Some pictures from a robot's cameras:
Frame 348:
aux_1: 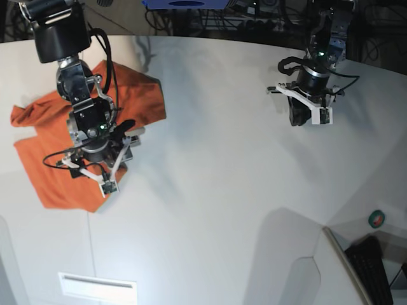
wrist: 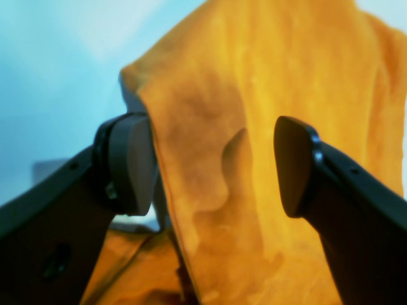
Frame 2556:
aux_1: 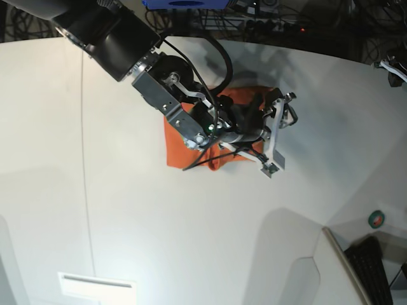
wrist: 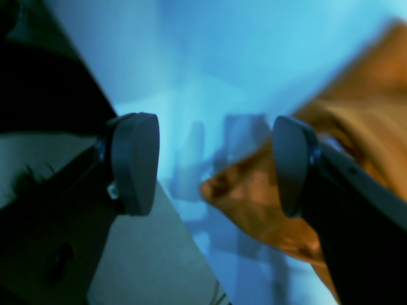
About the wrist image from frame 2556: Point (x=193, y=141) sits 10 in from the camera.
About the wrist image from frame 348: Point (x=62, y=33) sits 5 in from the camera.
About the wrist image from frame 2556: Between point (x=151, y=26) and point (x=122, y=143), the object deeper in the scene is point (x=151, y=26).
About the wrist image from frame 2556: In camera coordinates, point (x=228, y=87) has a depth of 9 in.
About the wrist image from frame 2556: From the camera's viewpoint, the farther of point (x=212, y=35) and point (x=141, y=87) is point (x=141, y=87).
